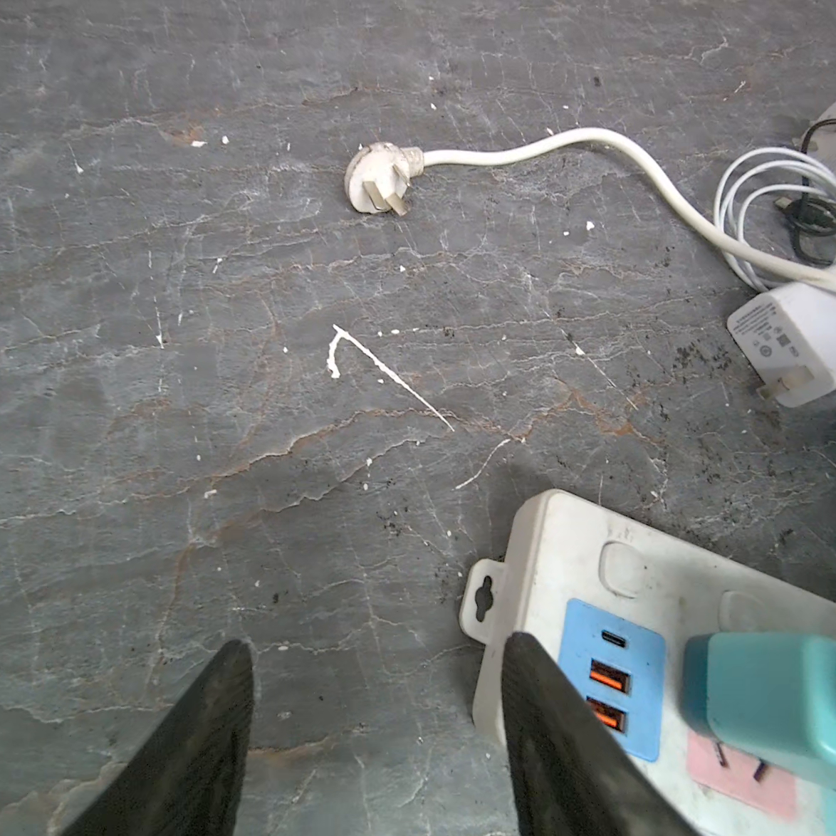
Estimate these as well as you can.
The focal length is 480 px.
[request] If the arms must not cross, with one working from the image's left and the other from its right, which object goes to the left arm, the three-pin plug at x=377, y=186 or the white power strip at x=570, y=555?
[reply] the three-pin plug
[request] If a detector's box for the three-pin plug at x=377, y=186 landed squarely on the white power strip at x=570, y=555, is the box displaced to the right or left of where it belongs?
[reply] right
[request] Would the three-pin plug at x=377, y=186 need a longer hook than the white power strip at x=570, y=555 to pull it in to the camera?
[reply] yes
